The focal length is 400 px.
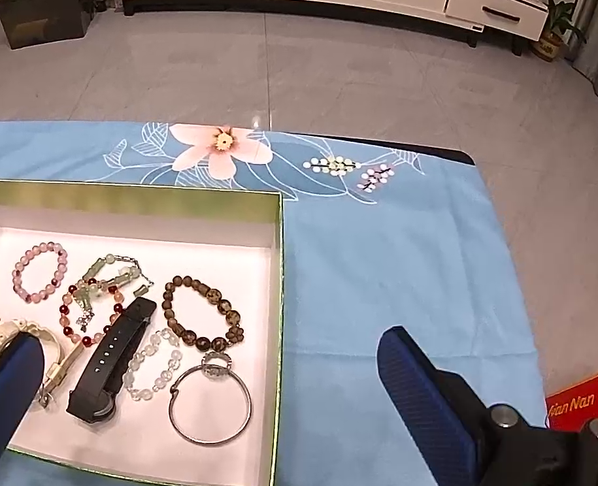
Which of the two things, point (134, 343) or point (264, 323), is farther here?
point (264, 323)

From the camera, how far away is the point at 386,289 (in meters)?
0.348

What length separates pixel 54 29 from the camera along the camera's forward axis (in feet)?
4.105

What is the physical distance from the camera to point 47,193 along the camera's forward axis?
276 millimetres

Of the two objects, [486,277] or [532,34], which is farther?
[532,34]

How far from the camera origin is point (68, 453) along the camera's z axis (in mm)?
224

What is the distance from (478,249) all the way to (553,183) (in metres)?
1.129

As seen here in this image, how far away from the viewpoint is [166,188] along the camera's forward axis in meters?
0.281

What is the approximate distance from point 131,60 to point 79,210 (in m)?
1.210

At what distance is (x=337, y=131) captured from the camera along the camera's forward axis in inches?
45.72

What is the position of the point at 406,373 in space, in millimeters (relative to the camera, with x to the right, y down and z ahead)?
(29, 34, 100)

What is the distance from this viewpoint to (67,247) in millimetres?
315

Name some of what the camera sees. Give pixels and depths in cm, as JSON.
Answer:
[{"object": "blue floral cloth", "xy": [383, 264], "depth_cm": 36.2}]

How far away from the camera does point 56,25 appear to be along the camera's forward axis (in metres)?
1.240

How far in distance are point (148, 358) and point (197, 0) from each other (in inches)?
66.07

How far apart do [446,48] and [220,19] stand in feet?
3.409

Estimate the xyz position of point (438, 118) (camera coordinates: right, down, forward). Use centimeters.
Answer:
(49.8, -41.4, 129.5)

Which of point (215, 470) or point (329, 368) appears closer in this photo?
point (215, 470)
